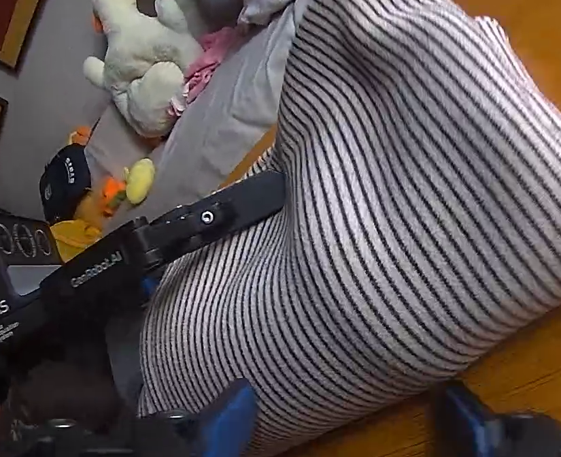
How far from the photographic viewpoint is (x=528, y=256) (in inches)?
4.75

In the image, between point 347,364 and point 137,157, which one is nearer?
point 347,364

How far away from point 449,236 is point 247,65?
3.705ft

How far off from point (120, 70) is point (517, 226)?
1805mm

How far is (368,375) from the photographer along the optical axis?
0.151m

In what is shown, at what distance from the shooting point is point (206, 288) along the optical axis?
8.04 inches

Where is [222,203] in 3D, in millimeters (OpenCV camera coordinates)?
(-25, -11, 216)

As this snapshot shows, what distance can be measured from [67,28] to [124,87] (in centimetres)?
51.0

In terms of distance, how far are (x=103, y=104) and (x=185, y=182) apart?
1.060 m

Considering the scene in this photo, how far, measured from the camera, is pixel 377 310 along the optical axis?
0.464ft

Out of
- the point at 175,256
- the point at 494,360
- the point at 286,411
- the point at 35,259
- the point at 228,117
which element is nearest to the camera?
the point at 494,360

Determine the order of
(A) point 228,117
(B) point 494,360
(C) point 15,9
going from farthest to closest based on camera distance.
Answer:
(C) point 15,9, (A) point 228,117, (B) point 494,360

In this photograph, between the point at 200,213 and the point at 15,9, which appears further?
the point at 15,9

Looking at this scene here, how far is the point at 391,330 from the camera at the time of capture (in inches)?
5.53

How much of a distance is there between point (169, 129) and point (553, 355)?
1.812 m

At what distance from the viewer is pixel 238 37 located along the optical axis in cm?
141.1

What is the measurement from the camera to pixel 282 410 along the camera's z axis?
6.71 inches

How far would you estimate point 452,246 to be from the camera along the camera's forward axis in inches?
5.22

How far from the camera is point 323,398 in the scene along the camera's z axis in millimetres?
163

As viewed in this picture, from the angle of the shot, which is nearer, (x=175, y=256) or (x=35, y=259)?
(x=175, y=256)

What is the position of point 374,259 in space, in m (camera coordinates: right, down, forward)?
(0.027, 0.009, 0.144)

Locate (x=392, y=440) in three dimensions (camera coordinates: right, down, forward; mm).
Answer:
(40, 77, 169)

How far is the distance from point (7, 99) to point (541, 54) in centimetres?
258.3
